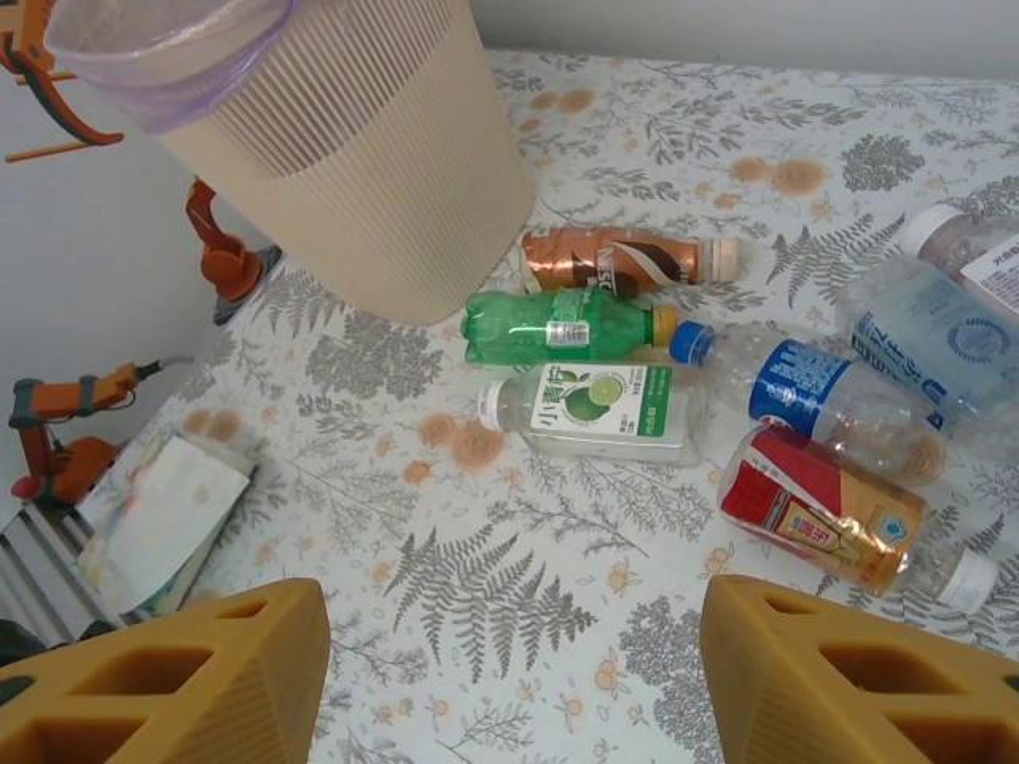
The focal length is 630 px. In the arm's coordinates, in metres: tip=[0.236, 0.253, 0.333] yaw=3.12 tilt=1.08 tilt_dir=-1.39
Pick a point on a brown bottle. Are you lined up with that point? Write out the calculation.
Brown bottle: pixel (612, 258)
Going straight down, the gripper lands at: (723, 741)
Gap right in the picture ≈ -0.019 m
Gap up in the picture ≈ 0.316 m
Picture right, in the arm's axes = (cos(yaw), sin(yaw)) = (cos(3.12), sin(3.12)) = (-1.000, 0.022)
Picture up, in the arm's axes = (-sin(yaw), cos(yaw)) = (-0.022, -1.000)
Move = gap right * picture right + gap up * picture up = -0.019 * (-1.000, 0.022) + 0.316 * (-0.022, -1.000) = (0.012, -0.316) m
Target = tip + move = (0.236, 0.253) + (0.012, -0.316) = (0.248, -0.063) m
Distance to move = sqrt(0.012^2 + (-0.316)^2) = 0.316 m
Lined up (within 0.02 m)? 0.316 >= 0.02, so no
